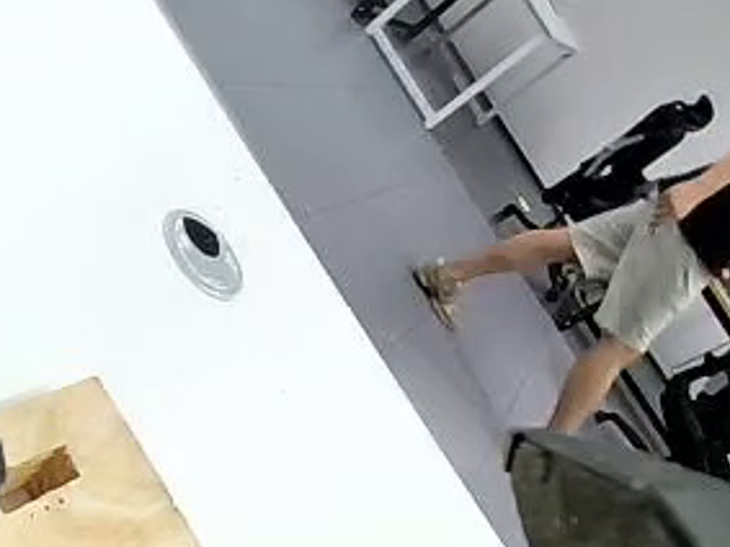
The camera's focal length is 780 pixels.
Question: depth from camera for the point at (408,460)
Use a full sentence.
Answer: Seen from the camera, the point at (408,460) lies at a depth of 18.3 inches.

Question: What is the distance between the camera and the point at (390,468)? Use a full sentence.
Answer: The point at (390,468) is at a depth of 17.5 inches.

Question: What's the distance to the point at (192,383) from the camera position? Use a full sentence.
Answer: As far as I can tell, the point at (192,383) is 13.8 inches from the camera.

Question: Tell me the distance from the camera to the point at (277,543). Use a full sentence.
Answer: The point at (277,543) lies at roughly 13.4 inches from the camera.

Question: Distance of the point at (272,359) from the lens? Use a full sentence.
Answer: In this image, the depth of the point at (272,359) is roughly 16.1 inches.

